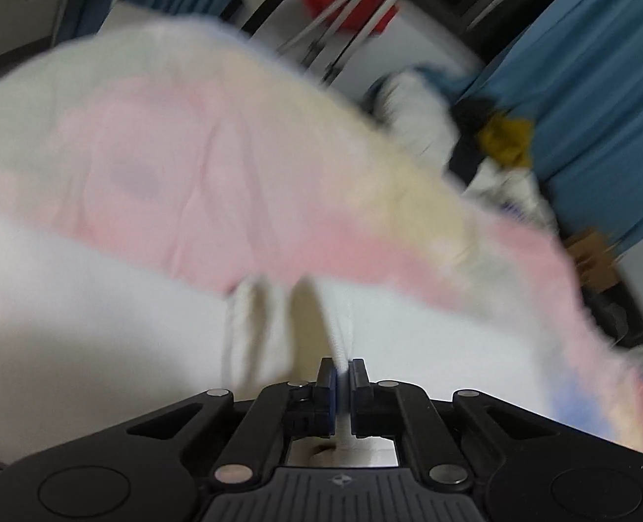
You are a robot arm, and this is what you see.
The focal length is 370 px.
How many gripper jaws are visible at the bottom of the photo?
Two
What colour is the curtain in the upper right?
Blue
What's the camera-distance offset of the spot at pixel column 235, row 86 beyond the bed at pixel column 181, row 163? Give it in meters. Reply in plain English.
Roughly 0.094 m.
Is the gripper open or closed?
Closed, pinching white fabric
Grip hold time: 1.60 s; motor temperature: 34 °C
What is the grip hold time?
1.60 s
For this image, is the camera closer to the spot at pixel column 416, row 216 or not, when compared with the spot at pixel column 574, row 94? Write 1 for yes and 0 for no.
1
